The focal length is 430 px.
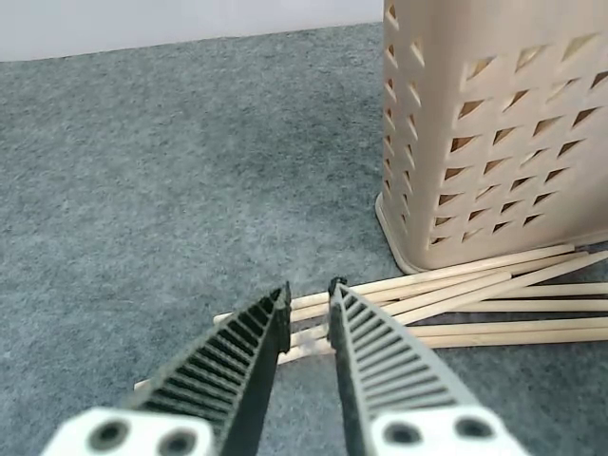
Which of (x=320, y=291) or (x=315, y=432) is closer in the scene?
(x=315, y=432)

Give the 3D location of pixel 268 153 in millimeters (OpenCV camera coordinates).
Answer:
(-26, -53, 313)

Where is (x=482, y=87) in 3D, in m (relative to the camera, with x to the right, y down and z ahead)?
(0.058, -0.045, 0.141)

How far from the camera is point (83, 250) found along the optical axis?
0.27 metres

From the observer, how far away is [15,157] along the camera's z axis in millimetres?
339

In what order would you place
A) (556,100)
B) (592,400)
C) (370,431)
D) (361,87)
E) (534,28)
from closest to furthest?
(370,431) → (534,28) → (556,100) → (592,400) → (361,87)

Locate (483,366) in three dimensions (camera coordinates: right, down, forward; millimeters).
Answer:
(83, 65, 199)

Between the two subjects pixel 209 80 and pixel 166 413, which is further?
pixel 209 80

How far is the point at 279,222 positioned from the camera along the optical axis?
269mm

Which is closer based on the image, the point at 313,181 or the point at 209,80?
the point at 313,181

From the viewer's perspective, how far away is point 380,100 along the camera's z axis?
0.34 metres

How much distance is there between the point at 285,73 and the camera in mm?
378

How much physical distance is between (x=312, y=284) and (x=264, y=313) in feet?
0.38

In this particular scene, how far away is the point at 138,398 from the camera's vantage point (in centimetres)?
8.4

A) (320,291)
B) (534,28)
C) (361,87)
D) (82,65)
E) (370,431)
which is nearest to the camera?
(370,431)

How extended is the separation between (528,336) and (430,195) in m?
0.09

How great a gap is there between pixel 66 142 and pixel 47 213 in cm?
7.7

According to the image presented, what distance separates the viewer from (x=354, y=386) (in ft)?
0.30

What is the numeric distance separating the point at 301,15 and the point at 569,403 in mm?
379

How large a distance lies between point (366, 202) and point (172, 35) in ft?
0.95

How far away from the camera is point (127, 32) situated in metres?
0.43

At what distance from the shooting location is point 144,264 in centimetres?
25.9
